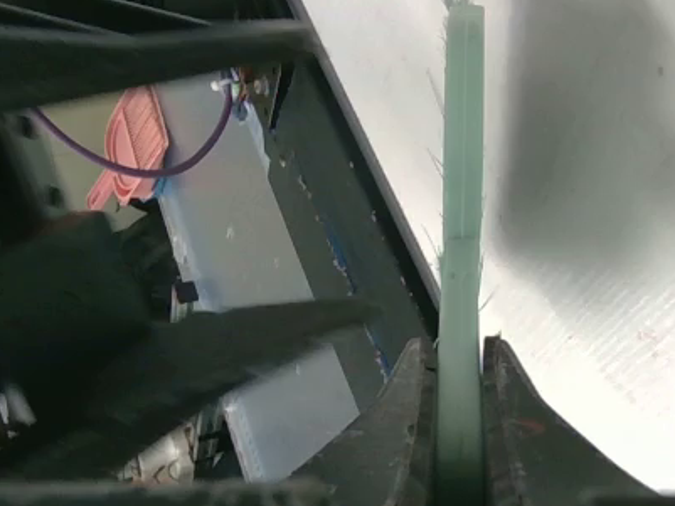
Question: Need depth of pixel column 371, row 101 from the camera. Answer in meters.
Answer: The depth at pixel column 371, row 101 is 0.397 m.

Question: Are the camera and pixel column 652, row 458 less than 0.1 m apart?
Answer: no

Question: Identify whichever of pixel column 547, row 105 and pixel column 446, row 468 lies farther from the camera.
Answer: In this photo, of pixel column 547, row 105 and pixel column 446, row 468, the more distant one is pixel column 547, row 105.

Question: How far from pixel column 201, row 342 is pixel column 468, row 316? Answer in meters.
Answer: Between pixel column 468, row 316 and pixel column 201, row 342, the distance is 0.104 m.

Question: What depth does the camera see pixel column 201, row 342 at? Answer in meters.
Answer: Pixel column 201, row 342 has a depth from the camera of 0.211 m.

